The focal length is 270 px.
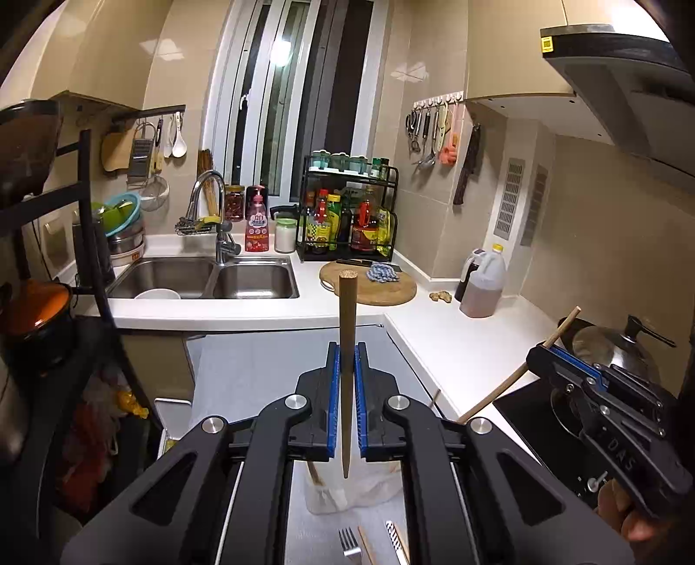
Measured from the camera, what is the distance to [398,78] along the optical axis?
989mm

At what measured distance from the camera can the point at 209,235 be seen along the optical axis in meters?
1.069

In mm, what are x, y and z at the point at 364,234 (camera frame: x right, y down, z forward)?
(67, -203, 1104)

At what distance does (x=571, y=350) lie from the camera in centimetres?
40.1

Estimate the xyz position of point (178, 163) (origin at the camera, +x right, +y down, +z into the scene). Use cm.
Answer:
(-72.2, -50.7, 88.8)

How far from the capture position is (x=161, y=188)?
2.958 feet

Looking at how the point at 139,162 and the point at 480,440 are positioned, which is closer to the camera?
the point at 480,440

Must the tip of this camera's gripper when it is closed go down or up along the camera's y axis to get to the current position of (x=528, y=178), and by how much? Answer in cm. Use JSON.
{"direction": "up", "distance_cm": 38.5}

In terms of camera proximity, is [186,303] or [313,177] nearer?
[186,303]

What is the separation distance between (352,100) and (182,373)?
1326 mm

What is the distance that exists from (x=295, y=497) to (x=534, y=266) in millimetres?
1035

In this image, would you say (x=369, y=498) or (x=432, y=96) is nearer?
(x=369, y=498)

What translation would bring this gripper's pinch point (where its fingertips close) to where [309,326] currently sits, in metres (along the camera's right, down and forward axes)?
(-0.106, 0.085, 0.595)

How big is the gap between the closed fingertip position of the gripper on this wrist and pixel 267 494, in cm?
9.0

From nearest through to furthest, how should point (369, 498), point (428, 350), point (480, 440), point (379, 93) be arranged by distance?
1. point (480, 440)
2. point (369, 498)
3. point (428, 350)
4. point (379, 93)

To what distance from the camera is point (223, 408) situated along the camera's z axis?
448mm

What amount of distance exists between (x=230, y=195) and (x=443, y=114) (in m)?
0.912

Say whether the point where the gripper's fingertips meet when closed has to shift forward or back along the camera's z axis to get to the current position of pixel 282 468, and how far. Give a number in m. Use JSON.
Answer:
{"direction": "back", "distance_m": 0.078}

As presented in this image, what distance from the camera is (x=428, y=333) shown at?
2.334 feet

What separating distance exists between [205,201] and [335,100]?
77.1 cm

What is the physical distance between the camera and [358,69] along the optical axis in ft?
3.245

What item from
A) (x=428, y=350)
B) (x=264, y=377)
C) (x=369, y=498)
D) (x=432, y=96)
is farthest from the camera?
(x=432, y=96)

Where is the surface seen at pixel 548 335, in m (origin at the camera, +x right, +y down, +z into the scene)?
(0.703, 0.185, 0.731)

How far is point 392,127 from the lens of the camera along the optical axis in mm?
1091

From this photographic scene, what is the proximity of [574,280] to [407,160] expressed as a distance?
813mm

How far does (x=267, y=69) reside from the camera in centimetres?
90.5

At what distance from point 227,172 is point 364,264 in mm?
777
